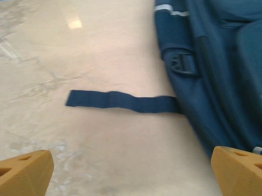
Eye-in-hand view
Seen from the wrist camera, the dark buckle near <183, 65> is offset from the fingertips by 6 centimetres to the right.
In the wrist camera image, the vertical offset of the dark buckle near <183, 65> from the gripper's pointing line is 2 centimetres up.
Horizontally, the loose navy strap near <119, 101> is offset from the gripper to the left.
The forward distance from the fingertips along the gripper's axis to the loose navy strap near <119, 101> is 12 centimetres.
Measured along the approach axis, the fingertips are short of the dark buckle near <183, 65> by 13 centimetres.
